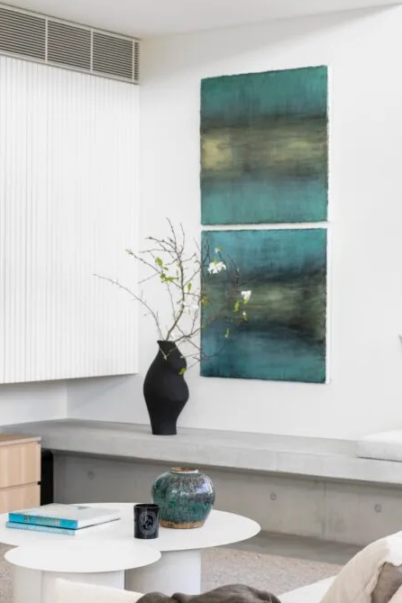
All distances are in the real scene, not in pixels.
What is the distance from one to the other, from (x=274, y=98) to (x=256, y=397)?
170cm

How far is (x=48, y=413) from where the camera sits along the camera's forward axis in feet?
23.4

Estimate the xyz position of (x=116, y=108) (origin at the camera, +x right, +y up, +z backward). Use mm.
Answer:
(-511, 1169, -6992)

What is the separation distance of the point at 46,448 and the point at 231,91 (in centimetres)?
233

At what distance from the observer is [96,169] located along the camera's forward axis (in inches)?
271

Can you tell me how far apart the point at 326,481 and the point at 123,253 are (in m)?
2.06

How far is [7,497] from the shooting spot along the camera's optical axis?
5.99 m

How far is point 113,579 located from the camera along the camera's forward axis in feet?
12.2

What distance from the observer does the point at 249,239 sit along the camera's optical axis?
21.7ft

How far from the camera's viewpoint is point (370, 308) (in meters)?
6.23

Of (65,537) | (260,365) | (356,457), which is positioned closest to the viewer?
(65,537)

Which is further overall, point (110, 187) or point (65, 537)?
point (110, 187)

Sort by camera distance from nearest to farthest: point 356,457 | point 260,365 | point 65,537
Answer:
point 65,537 → point 356,457 → point 260,365

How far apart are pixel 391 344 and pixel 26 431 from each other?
214 cm

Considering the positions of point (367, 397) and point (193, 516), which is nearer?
point (193, 516)

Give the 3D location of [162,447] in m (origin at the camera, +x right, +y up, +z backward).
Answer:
(-0.21, -0.78, -6.21)

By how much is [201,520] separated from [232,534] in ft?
0.50

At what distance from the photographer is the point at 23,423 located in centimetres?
689

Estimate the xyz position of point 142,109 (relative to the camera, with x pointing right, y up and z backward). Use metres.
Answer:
(-0.36, 1.19, -7.13)

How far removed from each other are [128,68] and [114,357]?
1761 mm

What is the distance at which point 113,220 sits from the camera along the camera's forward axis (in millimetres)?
6974

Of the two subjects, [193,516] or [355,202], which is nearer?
[193,516]

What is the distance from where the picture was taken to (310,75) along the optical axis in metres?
6.39
